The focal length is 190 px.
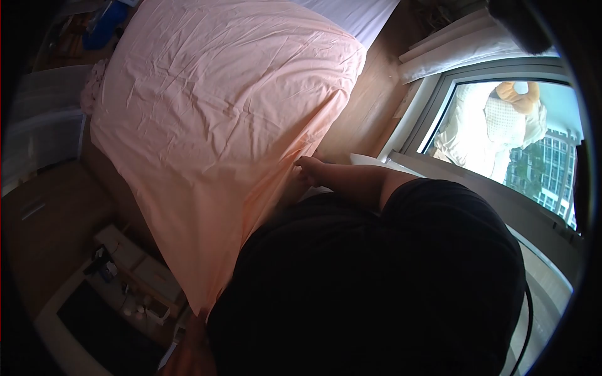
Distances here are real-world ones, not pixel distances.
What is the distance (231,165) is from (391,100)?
1.04 m

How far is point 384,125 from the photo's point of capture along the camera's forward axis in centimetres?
108.3

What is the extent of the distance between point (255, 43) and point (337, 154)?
80.2 cm

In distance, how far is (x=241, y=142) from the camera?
27.54 inches

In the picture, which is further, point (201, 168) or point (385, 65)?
point (385, 65)

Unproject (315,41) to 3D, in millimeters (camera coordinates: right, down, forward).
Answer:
(76, -558, 573)

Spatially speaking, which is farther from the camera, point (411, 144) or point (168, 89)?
point (411, 144)

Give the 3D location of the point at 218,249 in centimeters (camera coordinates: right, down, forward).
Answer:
(-22.4, 17.8, 50.9)

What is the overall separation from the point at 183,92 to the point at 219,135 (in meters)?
0.27

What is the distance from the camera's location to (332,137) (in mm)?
1179

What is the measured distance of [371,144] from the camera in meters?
1.12

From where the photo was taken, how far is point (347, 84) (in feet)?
2.17

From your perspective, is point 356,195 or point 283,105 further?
point 283,105

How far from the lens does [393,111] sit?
1049 mm

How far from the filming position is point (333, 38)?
56.8cm

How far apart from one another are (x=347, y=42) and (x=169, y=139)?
2.783 ft

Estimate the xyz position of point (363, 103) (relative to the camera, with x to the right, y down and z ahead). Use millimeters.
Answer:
(428, -539, 1079)

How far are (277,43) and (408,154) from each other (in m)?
0.85

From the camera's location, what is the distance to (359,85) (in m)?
1.05

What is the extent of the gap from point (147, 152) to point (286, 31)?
32.10 inches

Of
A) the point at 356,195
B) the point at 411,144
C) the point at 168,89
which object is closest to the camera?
the point at 356,195

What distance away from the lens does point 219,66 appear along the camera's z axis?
2.010ft

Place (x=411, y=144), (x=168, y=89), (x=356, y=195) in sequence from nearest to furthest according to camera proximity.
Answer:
(x=356, y=195) < (x=168, y=89) < (x=411, y=144)
